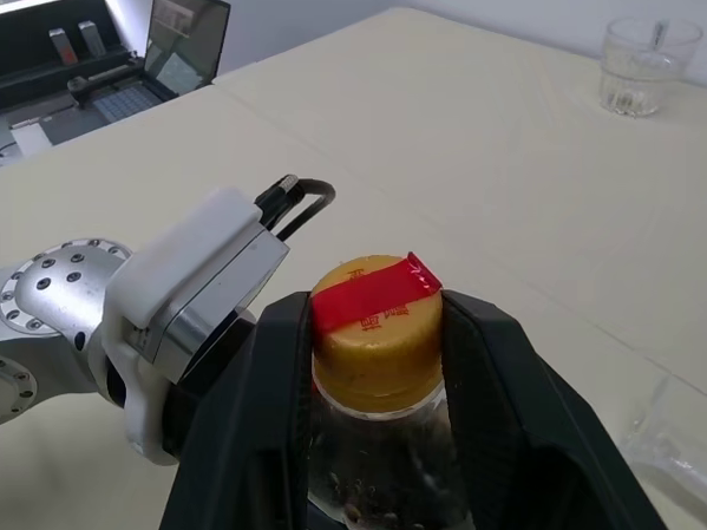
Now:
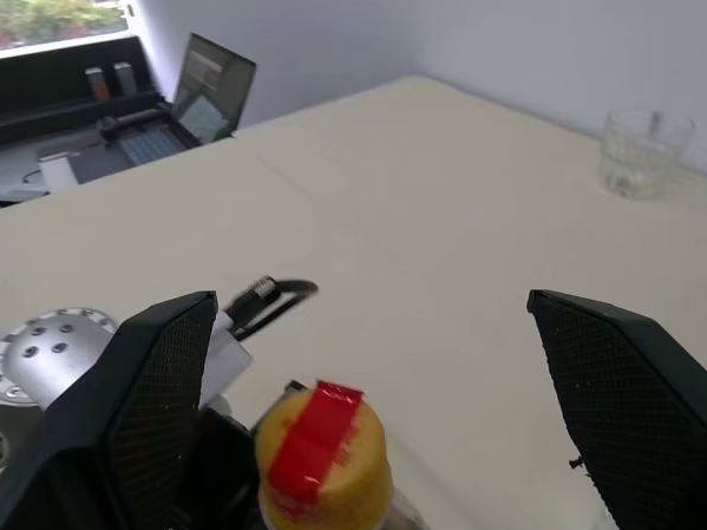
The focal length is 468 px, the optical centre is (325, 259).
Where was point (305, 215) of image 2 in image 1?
[297, 157]
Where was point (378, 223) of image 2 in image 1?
[374, 160]
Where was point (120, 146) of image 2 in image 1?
[94, 107]
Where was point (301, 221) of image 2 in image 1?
[294, 164]
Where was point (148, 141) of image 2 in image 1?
[122, 98]
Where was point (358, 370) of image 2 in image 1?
hidden
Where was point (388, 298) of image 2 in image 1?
[392, 233]
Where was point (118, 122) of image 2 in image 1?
[89, 81]
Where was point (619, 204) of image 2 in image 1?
[621, 124]
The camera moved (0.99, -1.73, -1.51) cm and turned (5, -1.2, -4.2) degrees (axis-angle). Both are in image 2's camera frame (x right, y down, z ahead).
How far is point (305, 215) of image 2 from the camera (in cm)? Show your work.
Same point in image 1: (297, 157)
Lens distortion: small
With the camera's turn undone = (297, 157) rotated by (-5, 1.2, 4.2) degrees = (313, 198)
Disparity in y = 198 − 215 = -17 px
Pixels from centre = 198 − 259 = -61 px
Depth = (focal length × move down − pixels from centre × move ahead) / disparity = (468 × (-1.73) − (-61) × (-1.51)) / (-17) = (-809.64 − 92.11) / (-17) = -901.75 / (-17) = 53.0 cm
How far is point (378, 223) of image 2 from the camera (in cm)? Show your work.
Same point in image 1: (374, 160)
Lens distortion: small
With the camera's turn undone = (374, 160) rotated by (-5, 1.2, 4.2) degrees = (389, 206)
Disparity in y = 206 − 223 = -17 px
Pixels from centre = 206 − 259 = -53 px
Depth = (focal length × move down − pixels from centre × move ahead) / disparity = (468 × (-1.73) − (-53) × (-1.51)) / (-17) = (-809.64 − 80.03) / (-17) = -889.67 / (-17) = 52.3 cm
